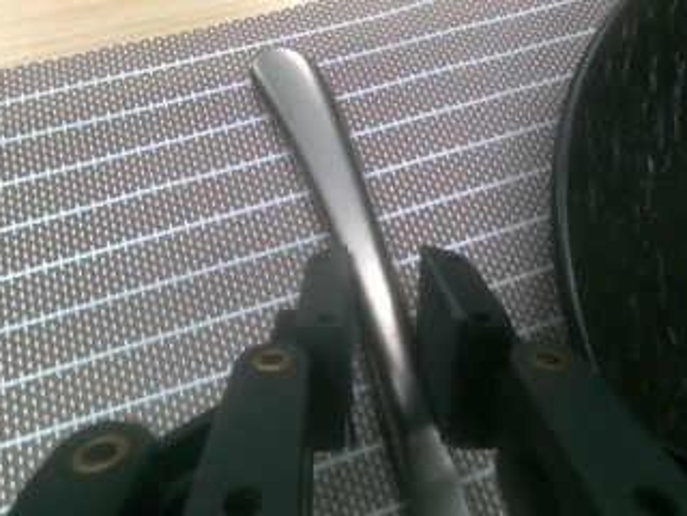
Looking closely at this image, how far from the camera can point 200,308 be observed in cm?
11.0

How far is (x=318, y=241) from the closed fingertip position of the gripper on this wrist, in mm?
19

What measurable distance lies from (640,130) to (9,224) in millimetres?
154

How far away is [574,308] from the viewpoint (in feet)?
0.292

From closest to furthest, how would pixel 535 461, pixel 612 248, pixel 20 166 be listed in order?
pixel 535 461 < pixel 612 248 < pixel 20 166

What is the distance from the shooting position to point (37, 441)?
3.92 inches

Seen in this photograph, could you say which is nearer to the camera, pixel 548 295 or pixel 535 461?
pixel 535 461

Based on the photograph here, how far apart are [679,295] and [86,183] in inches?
5.61

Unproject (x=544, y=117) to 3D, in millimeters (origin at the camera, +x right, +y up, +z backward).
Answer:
(56, 39, -131)

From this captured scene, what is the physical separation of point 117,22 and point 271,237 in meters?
0.085

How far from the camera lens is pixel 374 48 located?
5.33 inches

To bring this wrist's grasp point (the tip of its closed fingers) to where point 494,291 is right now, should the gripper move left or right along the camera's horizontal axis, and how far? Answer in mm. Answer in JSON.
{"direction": "right", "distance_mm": 28}

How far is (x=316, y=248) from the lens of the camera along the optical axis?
0.116 metres

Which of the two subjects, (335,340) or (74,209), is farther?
(74,209)

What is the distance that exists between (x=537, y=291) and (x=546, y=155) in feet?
0.128

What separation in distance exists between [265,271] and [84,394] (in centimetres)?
4.8

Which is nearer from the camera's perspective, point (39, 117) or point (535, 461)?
point (535, 461)

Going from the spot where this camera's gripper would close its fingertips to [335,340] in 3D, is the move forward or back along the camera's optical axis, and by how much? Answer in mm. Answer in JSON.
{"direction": "back", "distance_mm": 42}

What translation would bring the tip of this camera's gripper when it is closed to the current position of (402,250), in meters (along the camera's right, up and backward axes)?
(0.006, 0.009, -0.002)

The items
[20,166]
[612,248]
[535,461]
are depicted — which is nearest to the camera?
[535,461]

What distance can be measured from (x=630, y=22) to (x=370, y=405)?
0.108 metres

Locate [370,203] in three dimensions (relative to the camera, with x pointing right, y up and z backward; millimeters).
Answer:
(7, 14, -117)

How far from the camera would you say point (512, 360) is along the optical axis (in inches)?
2.72

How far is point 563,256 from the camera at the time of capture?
92 millimetres

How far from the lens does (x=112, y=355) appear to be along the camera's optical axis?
0.346ft

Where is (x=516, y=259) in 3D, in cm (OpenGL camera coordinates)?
(4.3, 0.0, -11.7)

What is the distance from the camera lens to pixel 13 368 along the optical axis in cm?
10.4
